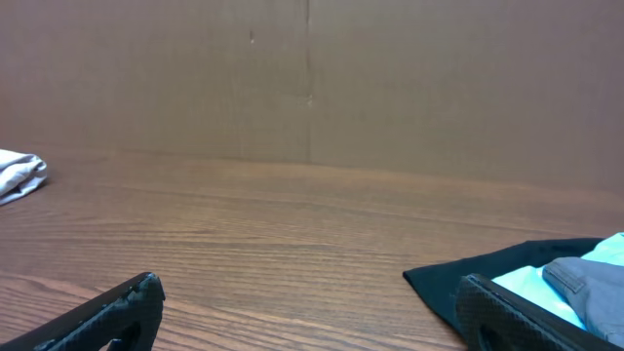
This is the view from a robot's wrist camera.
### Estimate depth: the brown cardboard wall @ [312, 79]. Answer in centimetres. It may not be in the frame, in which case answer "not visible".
57.2 cm

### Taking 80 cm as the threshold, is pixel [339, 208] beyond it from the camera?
nope

